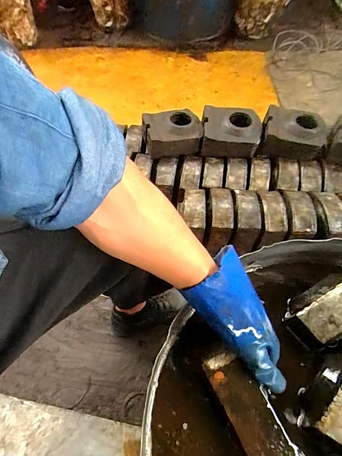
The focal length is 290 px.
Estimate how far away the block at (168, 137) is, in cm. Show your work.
Endpoints: (145, 134), (202, 134)
Actual span ≈ 19.7 cm
Span in the image = 202 − 145 = 57 px
Depth = focal length × actual span ÷ span in the image = 290 × 19.7 ÷ 57 = 100.2 cm
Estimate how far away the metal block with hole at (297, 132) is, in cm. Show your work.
Endpoints: (263, 129), (327, 141)
Actual span ≈ 21.2 cm
Span in the image = √((327 − 263)² + (141 − 129)²) = 65 px
Depth = focal length × actual span ÷ span in the image = 290 × 21.2 ÷ 65 = 94.6 cm
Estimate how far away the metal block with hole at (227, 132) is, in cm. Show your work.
Endpoints: (203, 131), (262, 131)
Actual span ≈ 19.6 cm
Span in the image = 262 − 203 = 59 px
Depth = focal length × actual span ÷ span in the image = 290 × 19.6 ÷ 59 = 96.3 cm
